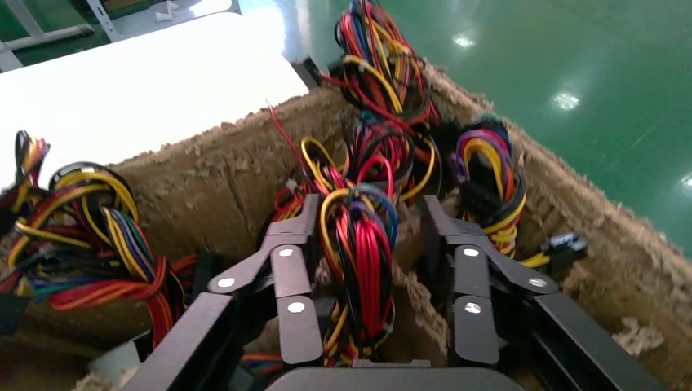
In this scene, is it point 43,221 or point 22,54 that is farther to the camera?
point 22,54

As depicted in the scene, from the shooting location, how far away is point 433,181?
7.88 inches

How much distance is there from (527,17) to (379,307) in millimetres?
2243

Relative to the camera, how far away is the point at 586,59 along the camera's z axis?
64.91 inches

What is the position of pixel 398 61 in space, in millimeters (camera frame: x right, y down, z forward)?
(30, -84, 214)

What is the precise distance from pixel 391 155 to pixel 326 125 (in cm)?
6.4

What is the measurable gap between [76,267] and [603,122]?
1703 millimetres

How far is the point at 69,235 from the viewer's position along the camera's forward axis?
162mm

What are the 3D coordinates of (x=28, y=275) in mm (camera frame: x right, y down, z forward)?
(-135, 32, 149)

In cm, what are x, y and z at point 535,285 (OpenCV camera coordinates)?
(5.1, 2.3, 9.6)

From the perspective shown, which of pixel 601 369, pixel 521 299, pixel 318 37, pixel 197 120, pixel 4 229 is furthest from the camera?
pixel 318 37

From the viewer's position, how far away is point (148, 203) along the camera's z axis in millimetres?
200

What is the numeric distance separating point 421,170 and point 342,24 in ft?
0.314

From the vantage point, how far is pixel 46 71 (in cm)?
68.5

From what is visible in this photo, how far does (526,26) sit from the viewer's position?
6.067 ft

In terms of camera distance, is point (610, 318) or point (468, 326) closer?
point (468, 326)

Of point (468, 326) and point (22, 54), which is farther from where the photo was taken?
point (22, 54)

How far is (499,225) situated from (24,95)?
2.738 ft

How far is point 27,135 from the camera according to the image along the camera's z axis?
14.6 centimetres

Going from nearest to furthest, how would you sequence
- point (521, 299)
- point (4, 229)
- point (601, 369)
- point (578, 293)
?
point (601, 369) < point (521, 299) < point (4, 229) < point (578, 293)

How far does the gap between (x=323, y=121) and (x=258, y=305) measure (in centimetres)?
14.8

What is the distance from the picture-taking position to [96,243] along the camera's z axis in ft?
0.558

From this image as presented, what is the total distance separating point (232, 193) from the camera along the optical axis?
0.744 feet
